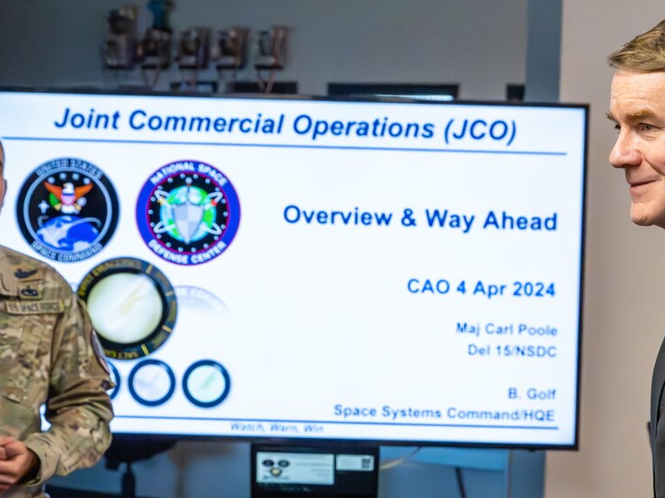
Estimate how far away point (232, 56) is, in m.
6.840
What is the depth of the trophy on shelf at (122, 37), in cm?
705.5
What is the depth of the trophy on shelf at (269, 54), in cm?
680.1
